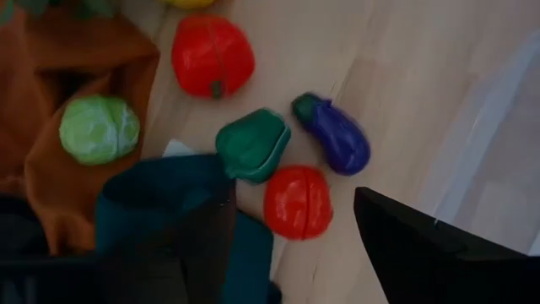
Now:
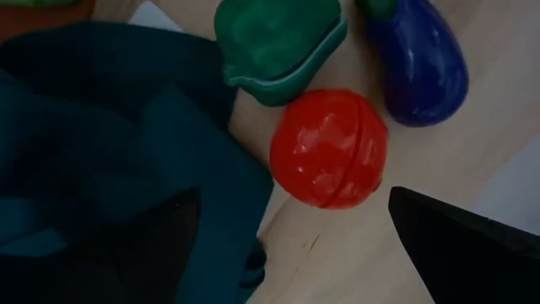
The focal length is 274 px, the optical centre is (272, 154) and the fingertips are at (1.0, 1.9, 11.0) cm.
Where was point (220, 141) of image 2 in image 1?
[233, 220]
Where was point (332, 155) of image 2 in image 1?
[298, 204]
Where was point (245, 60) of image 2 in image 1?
[236, 162]
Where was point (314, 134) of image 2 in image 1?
[284, 196]
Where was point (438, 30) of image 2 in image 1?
[341, 123]
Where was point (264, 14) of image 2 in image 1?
[242, 137]
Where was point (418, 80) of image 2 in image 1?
[341, 150]
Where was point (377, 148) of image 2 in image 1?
[323, 195]
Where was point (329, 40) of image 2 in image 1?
[281, 140]
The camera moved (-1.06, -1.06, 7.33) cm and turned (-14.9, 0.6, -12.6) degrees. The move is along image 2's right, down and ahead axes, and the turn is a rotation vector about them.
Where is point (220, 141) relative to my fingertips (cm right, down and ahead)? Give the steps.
Same point in image 1: (233, 220)
Lens distortion: small
Without the rotation = (233, 220) rotated by (14.9, -0.6, 12.6) degrees = (226, 138)
Shift in x = 226 - 220 = 6 px, too small to triangulate
Estimated depth ≈ 13.6 cm
Right of the camera = (x - centre x) × depth / focal length = (220 - 272) × 13.6 / 274 = -2.6 cm
Down from the camera = (y - centre y) × depth / focal length = (141 - 154) × 13.6 / 274 = -0.6 cm
From the fingertips = (right, down, depth) - fingertips = (-2.6, -0.6, 13.6) - (1.0, 1.9, 11.0) = (-3.6, -2.5, 2.6) cm
Between the fingers? no
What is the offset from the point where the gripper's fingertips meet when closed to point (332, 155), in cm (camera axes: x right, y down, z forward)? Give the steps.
Same point in image 1: (298, 204)
Lens distortion: small
Without the rotation = (298, 204) rotated by (14.9, -0.6, 12.6) degrees = (291, 137)
Shift in x = 291 - 332 = -41 px
Pixels from centre = 291 - 272 = 19 px
Depth = (focal length × move right - pixels from centre × move ahead) / shift = (274 × (-1.06) - 19 × 7.33) / (-41) = (-290.44 - 139.27) / (-41) = -429.71 / (-41) = 10.5 cm
Right of the camera = (x - centre x) × depth / focal length = (332 - 272) × 10.5 / 274 = 2.3 cm
Down from the camera = (y - centre y) × depth / focal length = (155 - 154) × 10.5 / 274 = 0.0 cm
From the fingertips = (right, down, depth) - fingertips = (2.3, 0.0, 10.5) - (1.0, 1.9, 11.0) = (1.3, -1.9, -0.5) cm
Between the fingers? no
